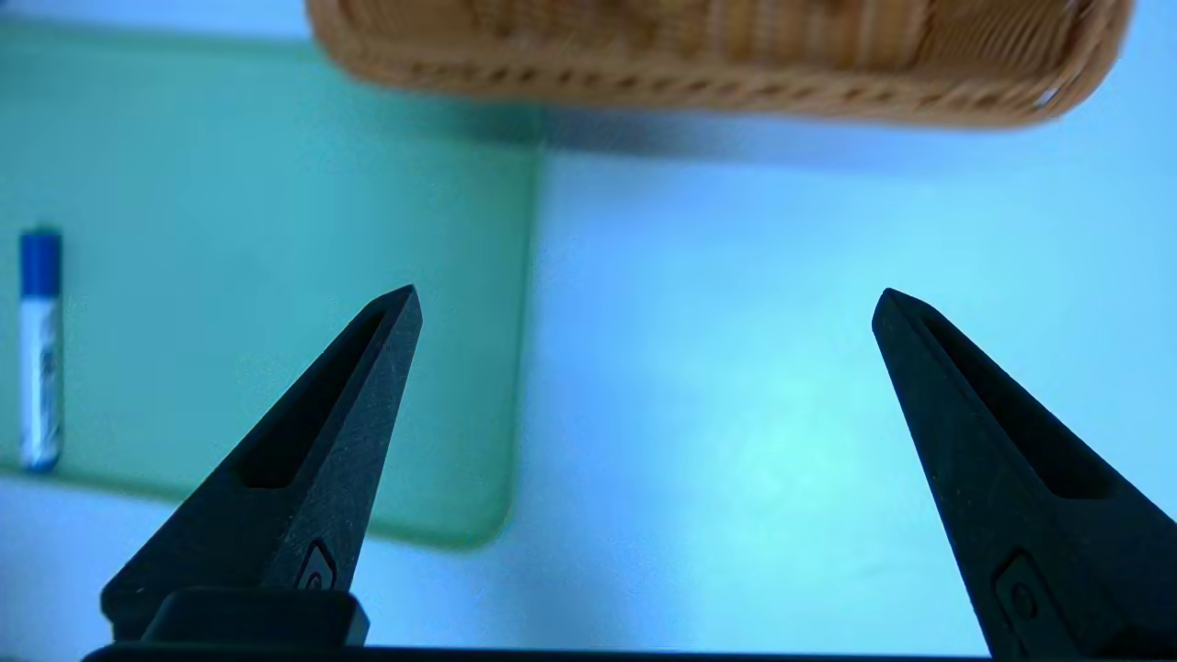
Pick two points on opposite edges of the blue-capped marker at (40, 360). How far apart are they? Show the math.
Actual size ≈ 14.5 cm
Edges: (40, 230), (41, 471)
Apparent size = √((41 - 40)² + (471 - 230)²) = 241 px
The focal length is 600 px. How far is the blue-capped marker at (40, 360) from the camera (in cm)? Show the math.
Distance = focal length × actual size / apparent size = 600 × 14.5 / 241 = 36.1 cm
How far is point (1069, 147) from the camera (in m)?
0.286
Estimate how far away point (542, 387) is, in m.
0.329
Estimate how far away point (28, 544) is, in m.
0.385
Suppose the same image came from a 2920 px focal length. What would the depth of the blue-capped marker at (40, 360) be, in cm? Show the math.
Distance = focal length × actual size / apparent size = 2920 × 14.5 / 241 = 175.7 cm
